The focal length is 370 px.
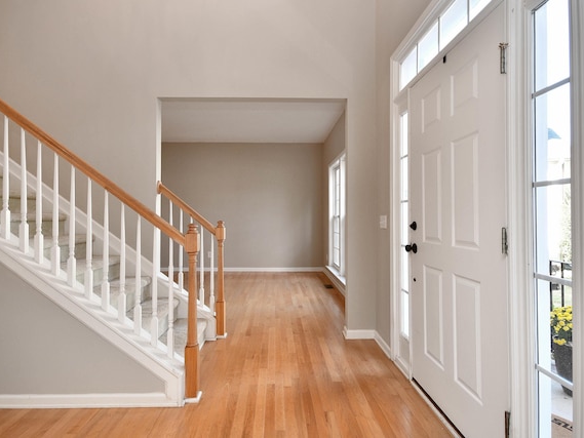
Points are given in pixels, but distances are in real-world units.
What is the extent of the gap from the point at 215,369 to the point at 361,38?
3106 millimetres

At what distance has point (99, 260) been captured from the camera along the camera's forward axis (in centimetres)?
296

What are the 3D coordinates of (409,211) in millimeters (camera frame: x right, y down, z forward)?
(822, -50, 2597)

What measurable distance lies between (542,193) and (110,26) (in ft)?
11.7

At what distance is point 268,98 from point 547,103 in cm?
244

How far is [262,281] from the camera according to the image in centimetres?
652

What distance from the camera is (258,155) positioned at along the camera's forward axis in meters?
7.67

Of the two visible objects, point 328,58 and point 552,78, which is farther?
point 328,58

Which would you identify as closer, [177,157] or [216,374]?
[216,374]

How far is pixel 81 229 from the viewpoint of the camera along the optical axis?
10.7 feet

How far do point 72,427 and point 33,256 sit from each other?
98 cm

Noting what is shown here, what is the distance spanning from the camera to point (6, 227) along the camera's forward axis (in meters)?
2.11

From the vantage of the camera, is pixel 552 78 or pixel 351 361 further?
pixel 351 361

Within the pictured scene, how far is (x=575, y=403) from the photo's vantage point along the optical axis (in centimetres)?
113

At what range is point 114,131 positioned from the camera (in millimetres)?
3253

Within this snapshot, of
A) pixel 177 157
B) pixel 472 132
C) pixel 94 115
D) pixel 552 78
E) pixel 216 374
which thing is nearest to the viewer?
pixel 552 78

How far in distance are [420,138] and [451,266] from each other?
0.87m

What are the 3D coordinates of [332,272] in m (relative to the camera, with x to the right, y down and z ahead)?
(0.71, 0.95, 6.50)

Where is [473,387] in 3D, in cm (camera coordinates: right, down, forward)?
(86, 80, 176)

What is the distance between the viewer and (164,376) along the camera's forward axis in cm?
215

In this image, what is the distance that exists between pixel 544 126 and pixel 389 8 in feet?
7.17

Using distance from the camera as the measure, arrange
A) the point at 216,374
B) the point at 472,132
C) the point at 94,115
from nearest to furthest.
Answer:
the point at 472,132 < the point at 216,374 < the point at 94,115

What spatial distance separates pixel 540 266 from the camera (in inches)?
54.9
